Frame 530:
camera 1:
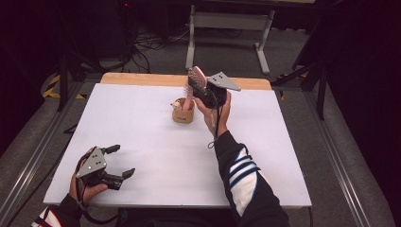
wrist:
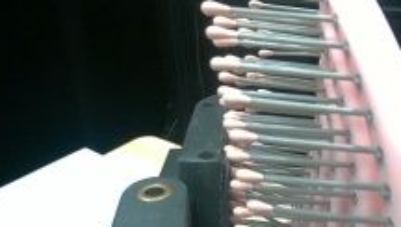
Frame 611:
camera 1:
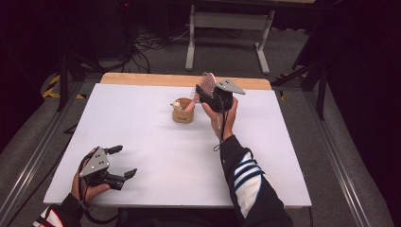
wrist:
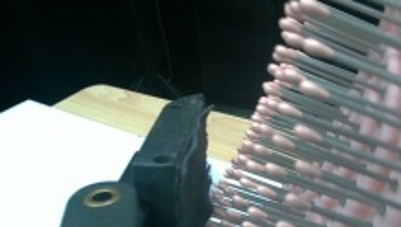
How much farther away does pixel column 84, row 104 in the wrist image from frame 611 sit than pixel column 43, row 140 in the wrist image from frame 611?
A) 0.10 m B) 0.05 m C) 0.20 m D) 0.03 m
A
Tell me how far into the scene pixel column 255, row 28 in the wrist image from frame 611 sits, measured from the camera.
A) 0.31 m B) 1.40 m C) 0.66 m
B
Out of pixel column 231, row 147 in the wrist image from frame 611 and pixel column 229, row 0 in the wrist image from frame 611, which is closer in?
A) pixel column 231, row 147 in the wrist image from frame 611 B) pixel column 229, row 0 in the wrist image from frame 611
A
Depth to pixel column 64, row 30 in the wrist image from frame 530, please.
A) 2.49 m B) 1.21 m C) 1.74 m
B
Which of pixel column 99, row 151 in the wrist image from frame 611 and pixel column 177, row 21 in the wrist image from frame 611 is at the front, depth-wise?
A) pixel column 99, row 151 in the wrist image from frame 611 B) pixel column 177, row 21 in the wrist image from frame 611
A
